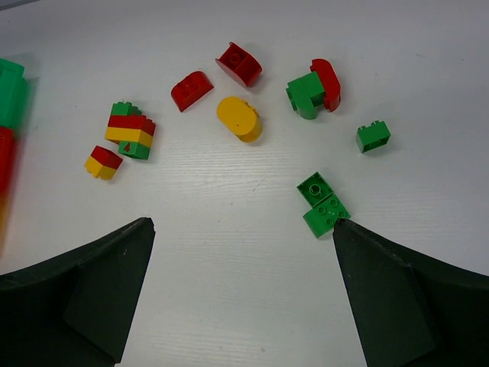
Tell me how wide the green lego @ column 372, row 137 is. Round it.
About 4 cm
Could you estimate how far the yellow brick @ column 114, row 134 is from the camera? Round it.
About 45 cm
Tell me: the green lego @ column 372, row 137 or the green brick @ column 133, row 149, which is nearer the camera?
The green lego
